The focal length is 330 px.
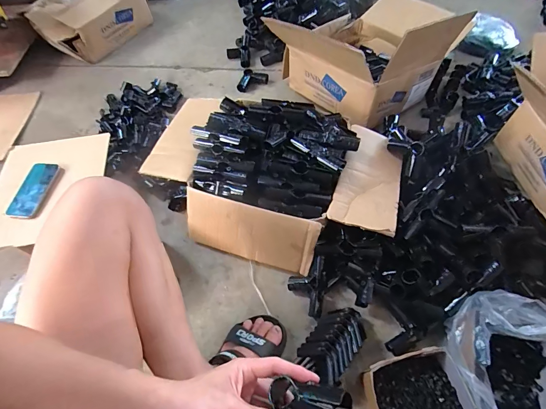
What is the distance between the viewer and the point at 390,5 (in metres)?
1.01

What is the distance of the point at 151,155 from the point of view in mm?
785

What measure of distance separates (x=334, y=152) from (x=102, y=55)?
1011 mm

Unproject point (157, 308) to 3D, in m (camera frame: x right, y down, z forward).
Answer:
(-0.177, 0.160, 0.503)

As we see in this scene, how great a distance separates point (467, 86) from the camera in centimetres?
100.0

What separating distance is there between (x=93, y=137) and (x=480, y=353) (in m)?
0.95

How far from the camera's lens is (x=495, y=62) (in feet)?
3.35

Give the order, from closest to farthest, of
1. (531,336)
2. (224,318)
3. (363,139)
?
(531,336) → (224,318) → (363,139)

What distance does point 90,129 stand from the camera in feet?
3.32

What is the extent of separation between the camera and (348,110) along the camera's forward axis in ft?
2.88

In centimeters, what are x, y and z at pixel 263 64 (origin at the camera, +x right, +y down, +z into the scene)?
(-3.4, -48.3, 112.7)

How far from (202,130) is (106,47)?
2.640 ft

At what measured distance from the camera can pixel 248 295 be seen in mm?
715

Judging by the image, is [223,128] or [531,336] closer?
[531,336]

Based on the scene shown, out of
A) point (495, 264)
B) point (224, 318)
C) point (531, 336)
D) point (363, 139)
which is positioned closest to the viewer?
point (531, 336)

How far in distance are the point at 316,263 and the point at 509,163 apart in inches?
21.91

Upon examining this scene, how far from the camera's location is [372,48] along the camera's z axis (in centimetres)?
107.2

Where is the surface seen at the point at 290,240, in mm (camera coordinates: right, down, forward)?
(36, 75, 683)

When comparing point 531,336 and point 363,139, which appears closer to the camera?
point 531,336

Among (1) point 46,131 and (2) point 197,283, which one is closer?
(2) point 197,283

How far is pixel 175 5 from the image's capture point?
1458 millimetres

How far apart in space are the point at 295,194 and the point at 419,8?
77.9 centimetres

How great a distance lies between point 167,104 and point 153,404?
2.954ft
